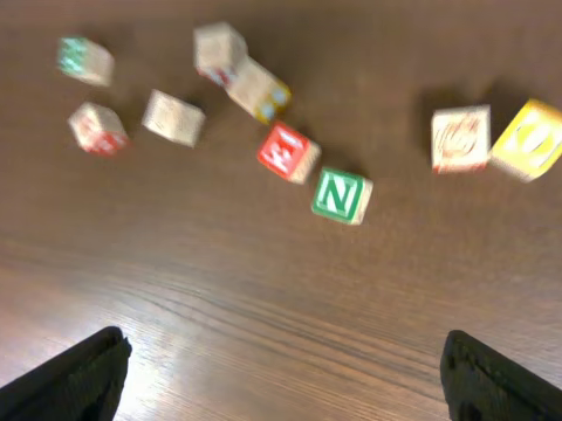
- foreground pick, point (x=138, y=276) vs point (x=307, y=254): point (x=307, y=254)
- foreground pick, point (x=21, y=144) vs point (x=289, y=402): point (x=289, y=402)
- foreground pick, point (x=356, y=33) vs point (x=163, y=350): point (x=356, y=33)
